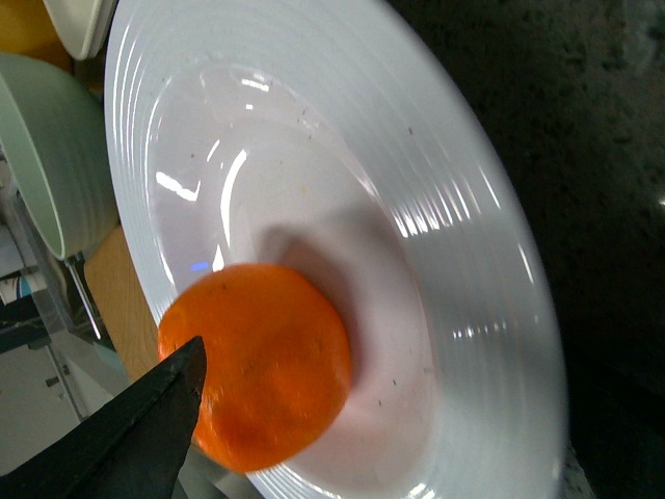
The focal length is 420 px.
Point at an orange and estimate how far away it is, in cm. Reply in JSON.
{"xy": [277, 376], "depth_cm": 12.5}
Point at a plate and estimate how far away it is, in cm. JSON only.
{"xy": [289, 132], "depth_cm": 13.4}
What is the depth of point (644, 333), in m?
0.084
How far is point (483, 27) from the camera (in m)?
0.085
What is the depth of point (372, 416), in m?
0.149
